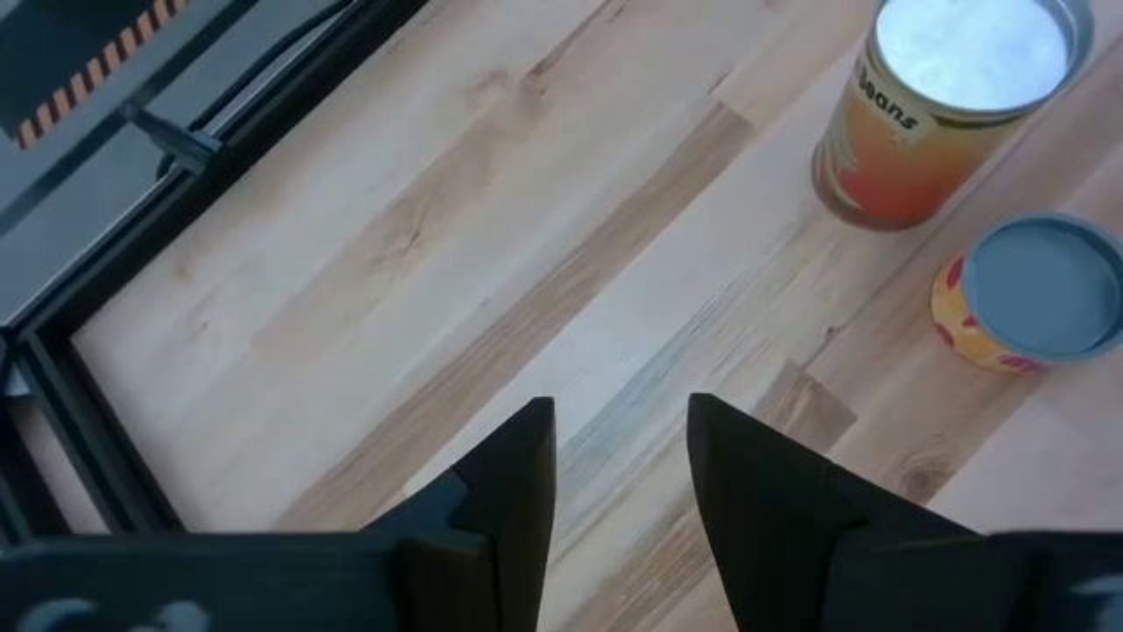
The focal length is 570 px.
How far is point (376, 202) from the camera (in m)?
0.341
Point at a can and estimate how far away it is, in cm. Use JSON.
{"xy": [1027, 292], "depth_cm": 23.8}
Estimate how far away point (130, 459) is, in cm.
31.9
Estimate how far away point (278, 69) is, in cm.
36.0
